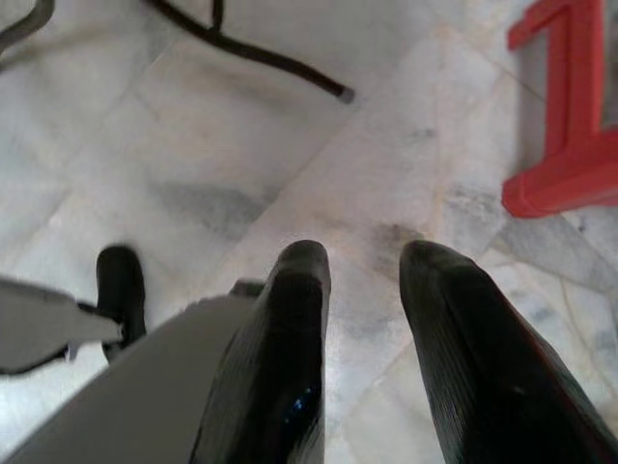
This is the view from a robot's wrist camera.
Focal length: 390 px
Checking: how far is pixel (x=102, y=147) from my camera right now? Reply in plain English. Maybe 66.9 centimeters.
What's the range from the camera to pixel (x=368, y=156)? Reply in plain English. Maybe 67.3 centimeters.
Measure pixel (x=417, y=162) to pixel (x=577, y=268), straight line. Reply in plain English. The distance is about 32.8 centimeters.
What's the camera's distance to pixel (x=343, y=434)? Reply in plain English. That's 64.1 centimeters.
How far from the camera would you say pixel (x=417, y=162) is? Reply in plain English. I'd estimate 67.3 centimeters.
